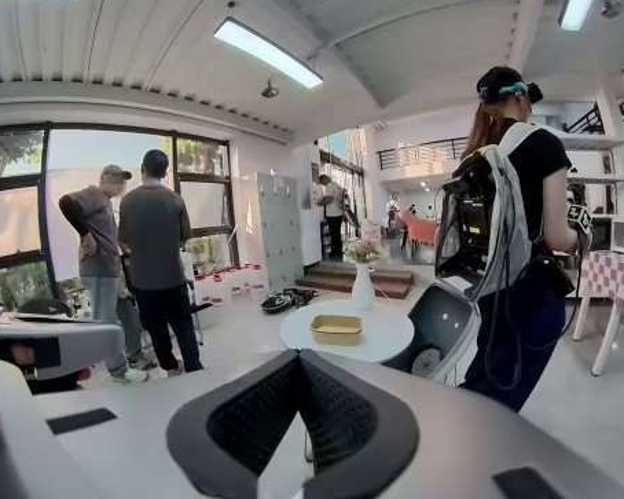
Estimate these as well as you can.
1. What's the range from the camera to pixel (296, 110)?
about 292 cm
2. Which is the more distant of pixel (234, 109) and pixel (226, 341)?
pixel (234, 109)
3. Pixel (173, 245): less than 140 cm from camera?
yes
4. What's the distance from my viewpoint to pixel (161, 127)?
about 213 cm
5. Please verify whether the lens is less than 400 cm from pixel (238, 173).
yes
6. What's the distance to pixel (322, 286) from the camera position?
about 313 cm
